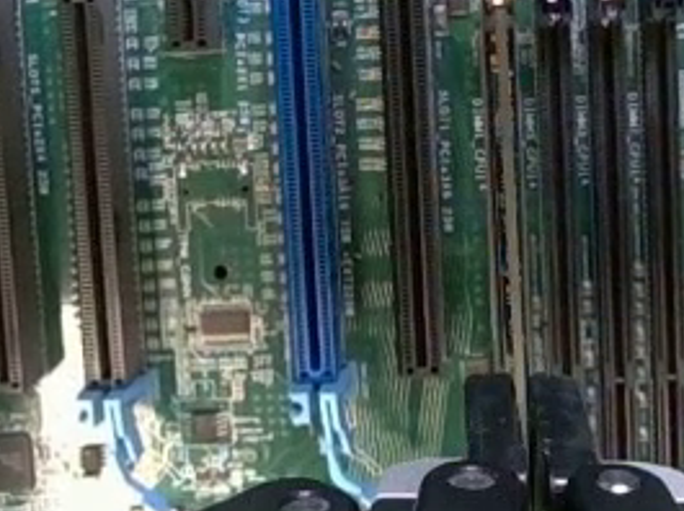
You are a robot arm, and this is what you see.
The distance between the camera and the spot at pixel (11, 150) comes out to 0.207 m.
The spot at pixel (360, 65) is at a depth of 0.200 m.
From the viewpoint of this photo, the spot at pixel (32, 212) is 0.212 m away.
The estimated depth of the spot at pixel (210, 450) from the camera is 0.219 m.
